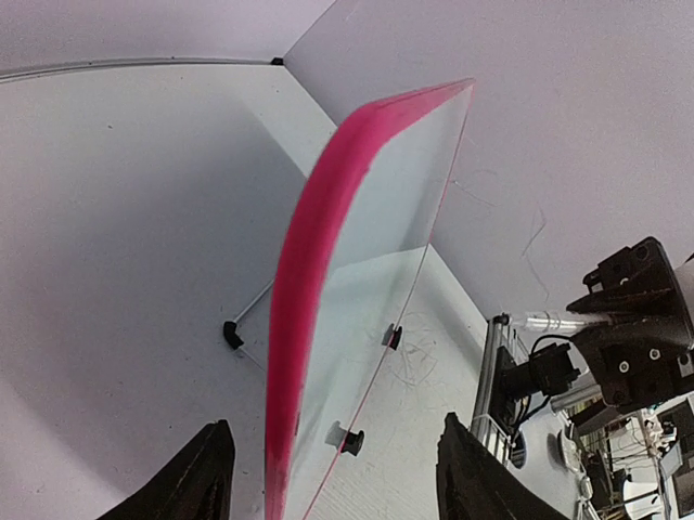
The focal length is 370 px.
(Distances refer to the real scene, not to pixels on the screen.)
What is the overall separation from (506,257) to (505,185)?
0.488ft

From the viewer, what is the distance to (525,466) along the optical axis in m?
0.542

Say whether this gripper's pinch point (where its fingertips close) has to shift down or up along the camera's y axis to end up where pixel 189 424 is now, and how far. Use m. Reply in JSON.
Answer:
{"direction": "down", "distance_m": 0.078}

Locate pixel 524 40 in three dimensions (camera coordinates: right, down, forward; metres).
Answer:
(0.339, -0.387, 0.536)

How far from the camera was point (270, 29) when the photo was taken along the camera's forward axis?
1.977 feet

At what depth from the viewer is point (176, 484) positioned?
61 millimetres

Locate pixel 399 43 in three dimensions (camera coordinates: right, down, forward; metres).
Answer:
(0.120, -0.408, 0.634)

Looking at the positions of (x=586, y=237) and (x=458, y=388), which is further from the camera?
(x=586, y=237)

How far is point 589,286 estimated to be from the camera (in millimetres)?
218

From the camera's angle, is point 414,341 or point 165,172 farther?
point 414,341

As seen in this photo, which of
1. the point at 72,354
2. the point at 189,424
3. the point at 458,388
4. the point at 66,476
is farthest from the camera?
the point at 458,388

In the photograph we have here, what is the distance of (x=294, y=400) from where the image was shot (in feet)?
0.202

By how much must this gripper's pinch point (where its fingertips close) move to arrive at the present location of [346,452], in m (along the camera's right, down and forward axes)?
(0.008, 0.146, 0.236)

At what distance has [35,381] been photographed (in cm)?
17.8

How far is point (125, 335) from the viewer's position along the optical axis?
0.805 ft

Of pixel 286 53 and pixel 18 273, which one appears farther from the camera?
pixel 286 53

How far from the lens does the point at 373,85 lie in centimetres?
68.8

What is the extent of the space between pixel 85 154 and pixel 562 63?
73.3cm

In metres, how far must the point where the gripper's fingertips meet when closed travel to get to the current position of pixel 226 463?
0.032

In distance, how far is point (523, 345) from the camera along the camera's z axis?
0.764m

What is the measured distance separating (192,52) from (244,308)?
43.6 centimetres

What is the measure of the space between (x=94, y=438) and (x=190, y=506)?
0.194 m

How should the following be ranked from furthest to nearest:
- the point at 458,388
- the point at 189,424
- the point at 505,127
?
the point at 505,127
the point at 458,388
the point at 189,424

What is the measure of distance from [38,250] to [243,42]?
0.528 metres

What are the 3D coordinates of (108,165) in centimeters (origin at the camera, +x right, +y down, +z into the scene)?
(-22.2, -8.5, 30.5)

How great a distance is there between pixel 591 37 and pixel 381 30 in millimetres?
408

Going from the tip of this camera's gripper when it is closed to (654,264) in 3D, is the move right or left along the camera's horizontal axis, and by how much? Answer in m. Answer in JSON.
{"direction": "right", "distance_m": 0.181}
